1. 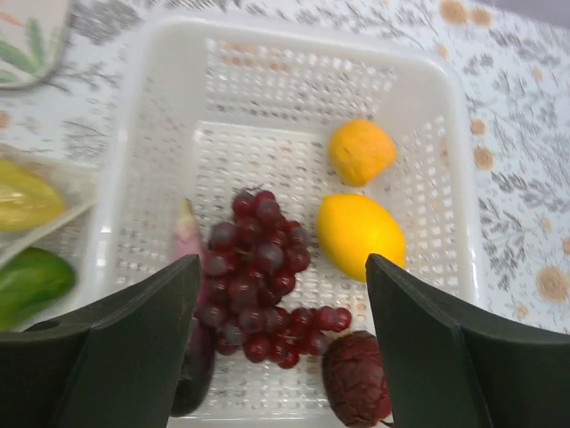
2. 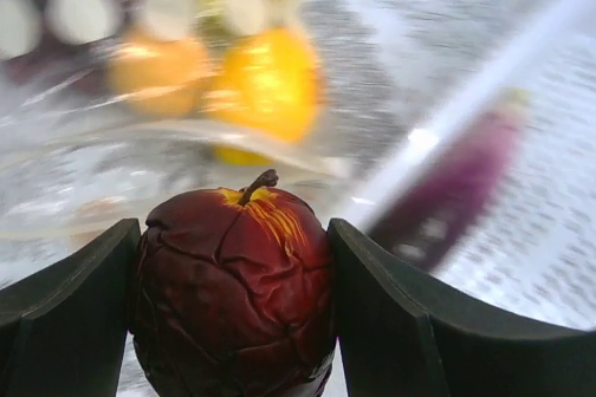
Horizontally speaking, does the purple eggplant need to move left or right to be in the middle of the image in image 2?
left
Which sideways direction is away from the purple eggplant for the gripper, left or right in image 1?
right
